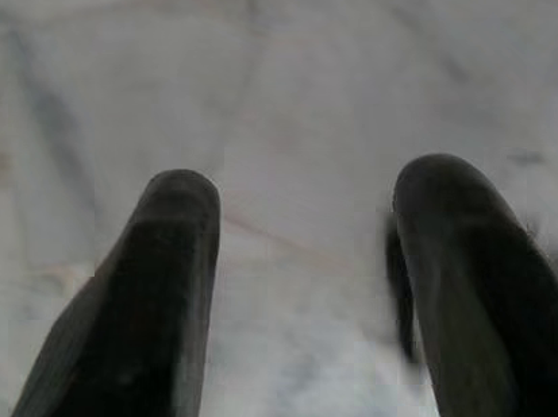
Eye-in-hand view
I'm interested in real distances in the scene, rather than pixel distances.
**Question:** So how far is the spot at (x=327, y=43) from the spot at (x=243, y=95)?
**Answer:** 12 centimetres

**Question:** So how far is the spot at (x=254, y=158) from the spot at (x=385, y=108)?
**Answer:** 17 centimetres

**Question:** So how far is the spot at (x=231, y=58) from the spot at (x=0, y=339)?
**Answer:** 50 centimetres

